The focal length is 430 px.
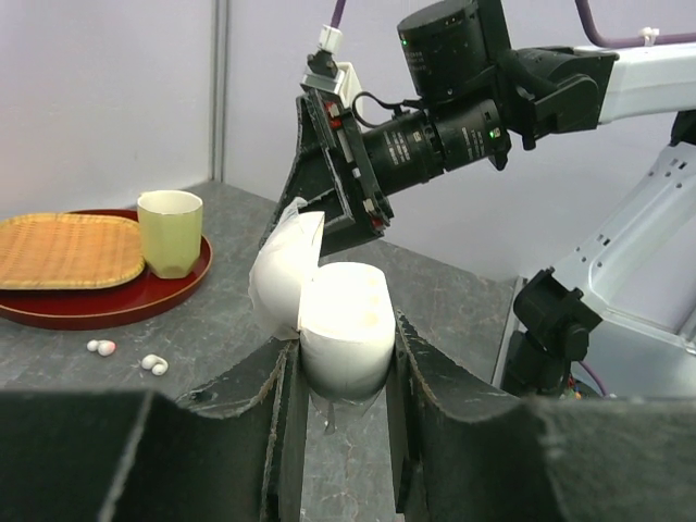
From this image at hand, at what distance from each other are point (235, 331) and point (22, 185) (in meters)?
0.426

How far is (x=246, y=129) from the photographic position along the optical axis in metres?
0.959

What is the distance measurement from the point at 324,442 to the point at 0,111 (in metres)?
0.633

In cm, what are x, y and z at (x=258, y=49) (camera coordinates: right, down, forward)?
(-19.8, -44.2, 87.6)

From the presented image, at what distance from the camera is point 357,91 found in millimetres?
390

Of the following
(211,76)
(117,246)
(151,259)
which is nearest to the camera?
(151,259)

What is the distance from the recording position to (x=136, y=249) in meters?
0.632

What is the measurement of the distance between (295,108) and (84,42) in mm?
379

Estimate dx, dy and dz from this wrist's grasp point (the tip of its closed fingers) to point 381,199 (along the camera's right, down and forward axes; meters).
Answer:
(0.022, -0.067, 0.178)

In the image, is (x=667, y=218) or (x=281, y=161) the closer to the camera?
(x=667, y=218)

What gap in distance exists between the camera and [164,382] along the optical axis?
46.2cm

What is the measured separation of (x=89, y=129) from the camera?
71.6 cm

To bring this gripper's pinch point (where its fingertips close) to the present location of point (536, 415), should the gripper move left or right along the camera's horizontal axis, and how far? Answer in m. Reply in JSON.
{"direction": "right", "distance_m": 0.016}

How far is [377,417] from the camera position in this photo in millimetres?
474

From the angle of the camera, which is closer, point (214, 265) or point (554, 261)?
point (214, 265)

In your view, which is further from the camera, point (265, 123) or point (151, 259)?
point (265, 123)

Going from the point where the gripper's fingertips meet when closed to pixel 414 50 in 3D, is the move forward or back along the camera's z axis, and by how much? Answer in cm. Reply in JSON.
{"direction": "forward", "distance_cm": 14.5}

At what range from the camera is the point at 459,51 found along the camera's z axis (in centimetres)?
28.9

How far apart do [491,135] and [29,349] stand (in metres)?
0.522

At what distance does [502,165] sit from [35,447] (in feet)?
1.219

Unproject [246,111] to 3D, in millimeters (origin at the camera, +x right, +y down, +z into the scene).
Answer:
(-239, -336, 941)

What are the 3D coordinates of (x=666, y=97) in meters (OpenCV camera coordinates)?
(0.264, -0.140, 0.356)

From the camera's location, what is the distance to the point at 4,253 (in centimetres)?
56.3

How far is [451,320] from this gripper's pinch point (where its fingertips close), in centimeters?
54.3

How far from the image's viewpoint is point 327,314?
112mm

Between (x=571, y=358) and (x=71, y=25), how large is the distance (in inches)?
32.96

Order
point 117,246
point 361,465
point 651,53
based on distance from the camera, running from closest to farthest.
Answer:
point 651,53
point 361,465
point 117,246
